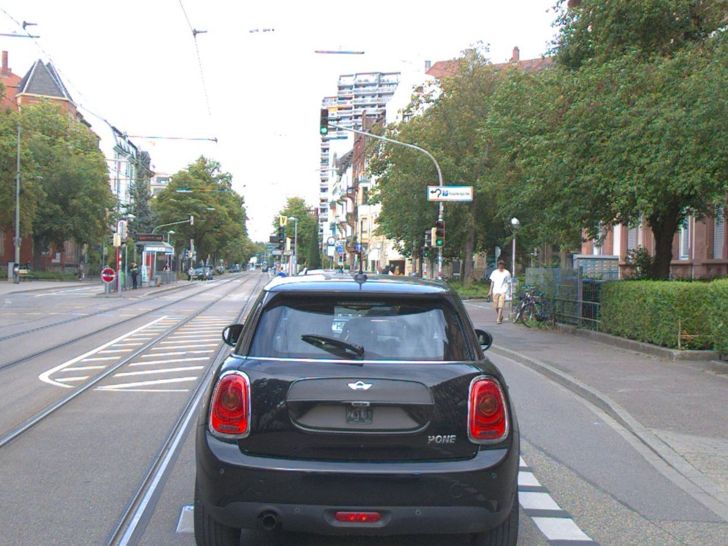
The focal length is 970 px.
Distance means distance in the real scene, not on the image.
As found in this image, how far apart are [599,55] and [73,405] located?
43.1 ft

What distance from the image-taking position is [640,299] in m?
17.6

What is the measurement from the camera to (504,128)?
2147cm

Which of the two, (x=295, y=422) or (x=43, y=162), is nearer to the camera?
(x=295, y=422)

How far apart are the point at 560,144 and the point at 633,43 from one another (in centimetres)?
266

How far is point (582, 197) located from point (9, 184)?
5996cm

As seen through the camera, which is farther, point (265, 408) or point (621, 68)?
point (621, 68)

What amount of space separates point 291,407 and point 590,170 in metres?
14.0

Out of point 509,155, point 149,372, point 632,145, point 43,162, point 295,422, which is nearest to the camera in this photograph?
point 295,422

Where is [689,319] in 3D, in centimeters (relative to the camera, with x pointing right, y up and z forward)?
(532, -73, 1591)

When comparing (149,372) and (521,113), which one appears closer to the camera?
(149,372)

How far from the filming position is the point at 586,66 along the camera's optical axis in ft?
67.5

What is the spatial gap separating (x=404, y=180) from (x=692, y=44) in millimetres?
32360

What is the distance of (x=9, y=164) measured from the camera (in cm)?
6928

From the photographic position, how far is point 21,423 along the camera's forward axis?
939 cm

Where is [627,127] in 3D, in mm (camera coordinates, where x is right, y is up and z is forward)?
(4628, 2429, 17099)

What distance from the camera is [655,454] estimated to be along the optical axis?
8444 mm

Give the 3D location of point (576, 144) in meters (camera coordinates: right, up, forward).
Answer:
(3.95, 2.29, 18.11)

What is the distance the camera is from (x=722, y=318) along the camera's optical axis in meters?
13.9

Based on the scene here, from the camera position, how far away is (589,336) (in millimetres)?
21157

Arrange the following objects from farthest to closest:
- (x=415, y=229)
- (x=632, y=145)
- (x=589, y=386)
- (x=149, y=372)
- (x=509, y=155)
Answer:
(x=415, y=229)
(x=509, y=155)
(x=632, y=145)
(x=149, y=372)
(x=589, y=386)

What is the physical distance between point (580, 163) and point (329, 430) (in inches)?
559

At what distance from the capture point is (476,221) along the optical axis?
55.1m
